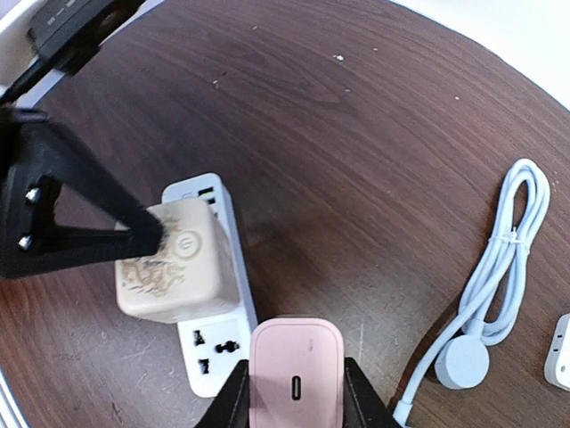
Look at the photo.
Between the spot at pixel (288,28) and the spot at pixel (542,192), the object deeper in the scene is the spot at pixel (288,28).
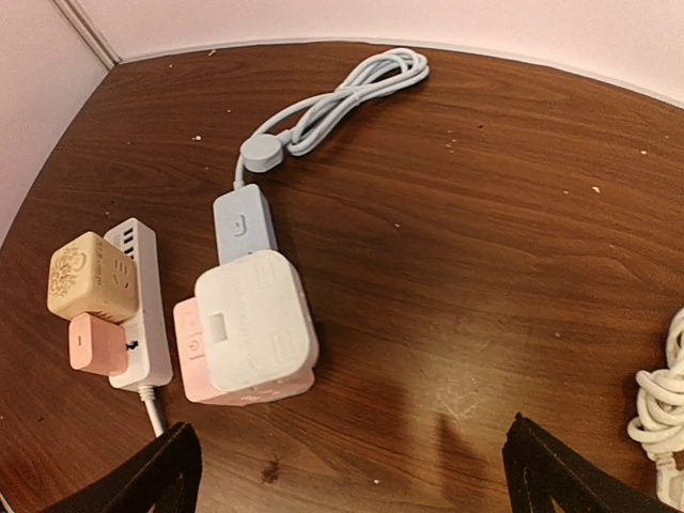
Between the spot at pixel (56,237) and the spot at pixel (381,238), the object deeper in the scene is the spot at pixel (56,237).
